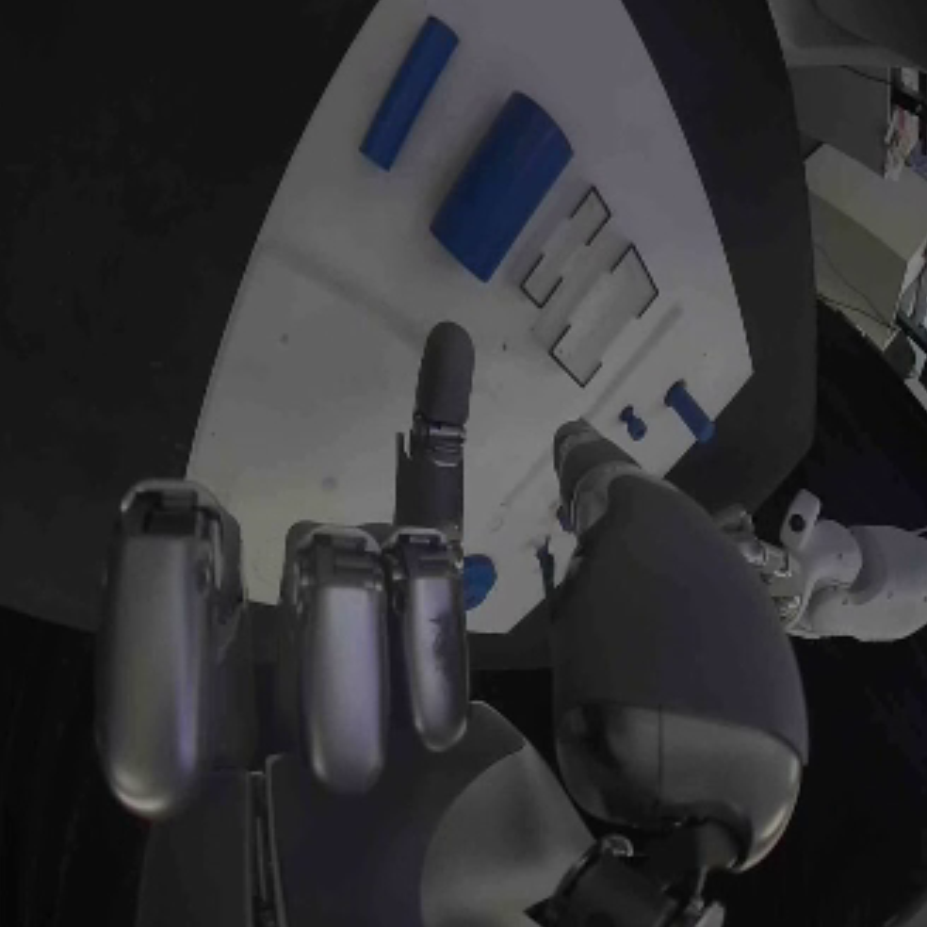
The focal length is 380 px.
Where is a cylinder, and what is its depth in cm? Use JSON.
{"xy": [504, 179], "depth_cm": 12.9}
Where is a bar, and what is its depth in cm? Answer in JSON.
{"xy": [411, 86], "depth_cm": 10.8}
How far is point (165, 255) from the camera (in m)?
0.12
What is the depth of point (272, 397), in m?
0.17
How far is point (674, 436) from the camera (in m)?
0.32
